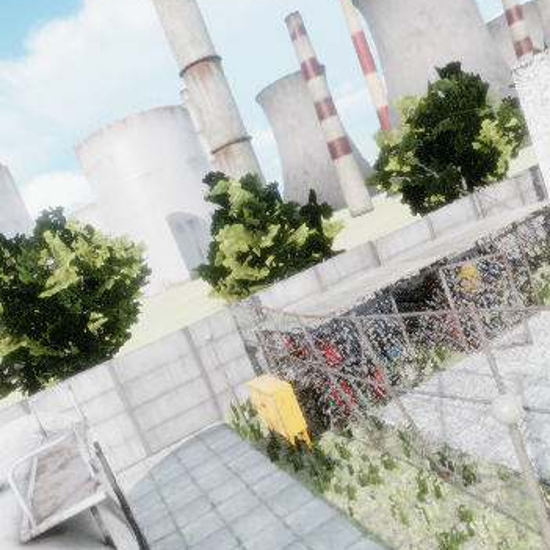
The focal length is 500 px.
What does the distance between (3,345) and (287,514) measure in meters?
13.3

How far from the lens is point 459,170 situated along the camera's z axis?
81.5ft

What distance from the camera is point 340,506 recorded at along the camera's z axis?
34.4ft

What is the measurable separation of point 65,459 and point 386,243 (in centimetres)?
1663

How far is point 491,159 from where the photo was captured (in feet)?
78.0

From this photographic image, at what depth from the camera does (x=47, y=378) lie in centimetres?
2060

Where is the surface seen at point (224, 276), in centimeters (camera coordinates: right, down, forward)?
(-217, 13, 2119)

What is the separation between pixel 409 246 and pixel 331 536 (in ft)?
47.6

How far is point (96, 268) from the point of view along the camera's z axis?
20315 millimetres

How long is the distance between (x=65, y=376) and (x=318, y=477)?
11.4 metres

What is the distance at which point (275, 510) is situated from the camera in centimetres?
1125

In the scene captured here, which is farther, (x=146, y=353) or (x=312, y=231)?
(x=312, y=231)

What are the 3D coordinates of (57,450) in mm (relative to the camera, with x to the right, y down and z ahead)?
(-3575, 2886, 7863)

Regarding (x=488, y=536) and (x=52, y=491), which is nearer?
(x=52, y=491)

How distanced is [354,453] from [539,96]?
49.5 ft

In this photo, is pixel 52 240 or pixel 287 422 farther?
pixel 52 240

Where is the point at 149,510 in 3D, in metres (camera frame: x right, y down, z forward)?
(-3.51, 6.57, 13.41)

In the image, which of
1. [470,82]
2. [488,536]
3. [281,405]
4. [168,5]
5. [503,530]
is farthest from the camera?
[168,5]

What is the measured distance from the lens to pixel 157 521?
12611mm

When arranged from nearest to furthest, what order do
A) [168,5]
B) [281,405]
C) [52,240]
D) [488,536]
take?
1. [488,536]
2. [281,405]
3. [52,240]
4. [168,5]

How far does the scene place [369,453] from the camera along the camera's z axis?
480 inches

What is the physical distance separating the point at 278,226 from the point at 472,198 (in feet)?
31.5

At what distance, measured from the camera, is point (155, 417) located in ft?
56.9
